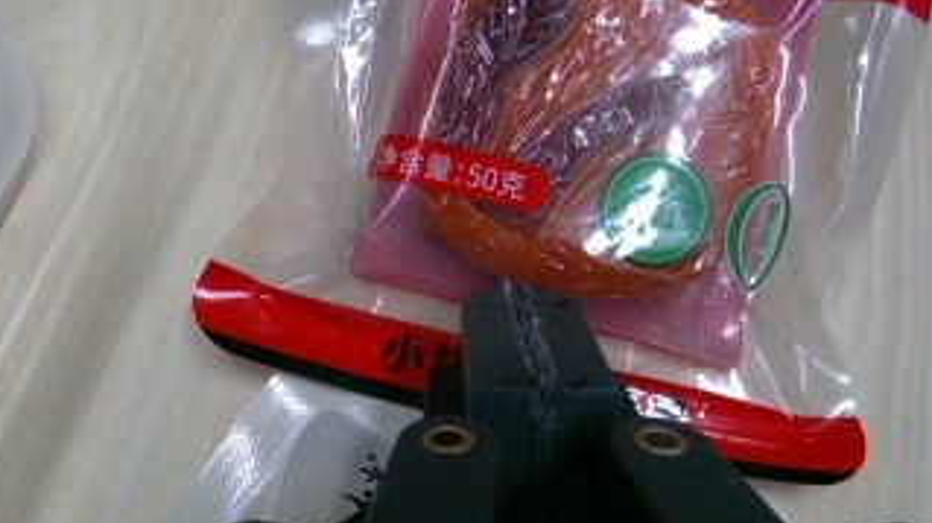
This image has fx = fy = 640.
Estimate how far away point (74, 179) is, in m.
0.122
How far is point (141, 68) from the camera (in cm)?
13.3
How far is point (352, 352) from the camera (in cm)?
10.8
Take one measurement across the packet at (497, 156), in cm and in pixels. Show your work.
Physical size ≈ 12.4 cm
Edge pixels: (283, 122), (869, 215)
Size in pixels = √((869 - 283)² + (215 - 122)²) = 593 px
